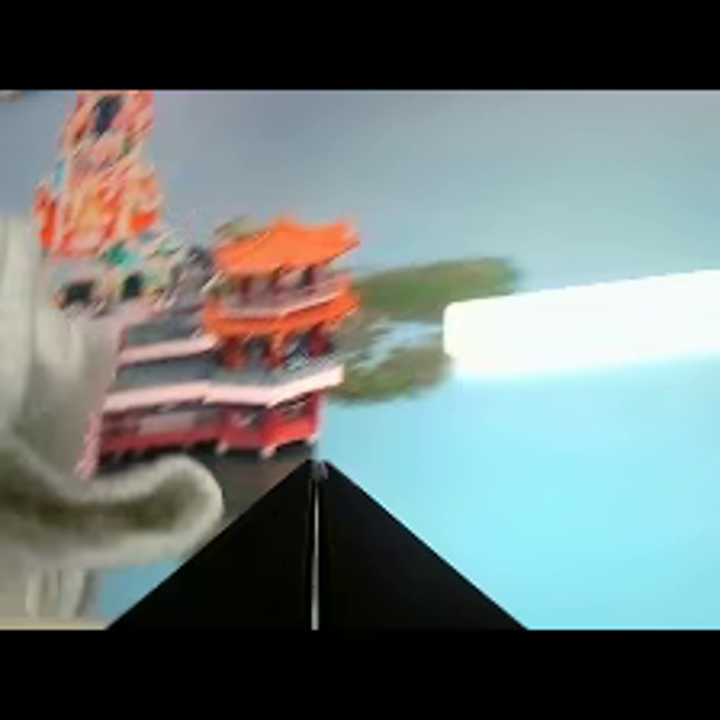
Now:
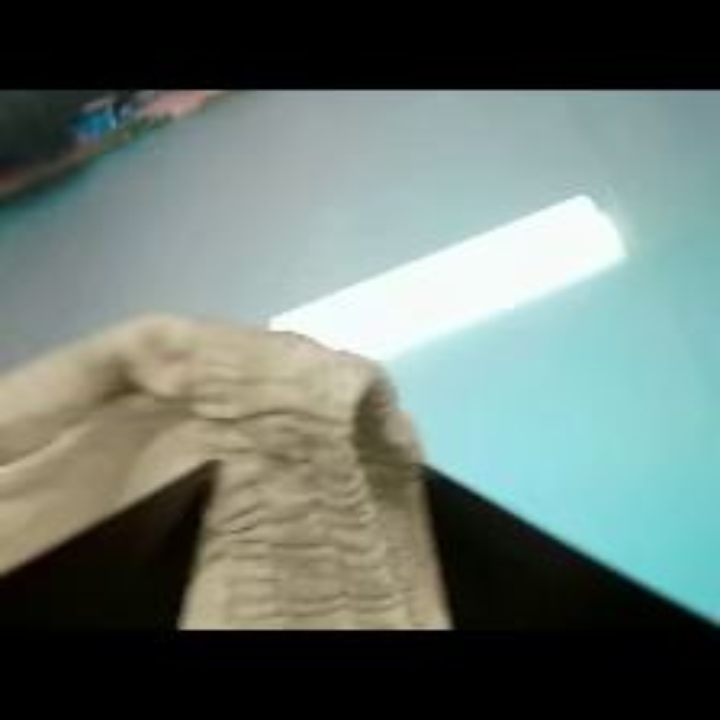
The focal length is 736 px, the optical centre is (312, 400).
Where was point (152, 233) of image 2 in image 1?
out of view
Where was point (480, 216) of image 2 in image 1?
out of view
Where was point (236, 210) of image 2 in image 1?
out of view
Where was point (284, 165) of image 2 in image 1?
out of view
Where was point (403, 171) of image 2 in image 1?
out of view
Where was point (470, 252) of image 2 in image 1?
out of view
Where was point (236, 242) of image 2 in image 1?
out of view
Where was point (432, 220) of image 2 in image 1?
out of view
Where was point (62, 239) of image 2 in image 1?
out of view
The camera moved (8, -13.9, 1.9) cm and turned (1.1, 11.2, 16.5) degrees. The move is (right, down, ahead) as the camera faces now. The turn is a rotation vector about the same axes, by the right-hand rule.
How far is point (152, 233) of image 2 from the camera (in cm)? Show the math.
Same point in image 1: out of view, so can't triangulate
Estimated depth ≈ 40.1 cm
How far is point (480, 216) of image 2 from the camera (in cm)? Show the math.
Same point in image 1: out of view, so can't triangulate
Estimated depth ≈ 37.2 cm
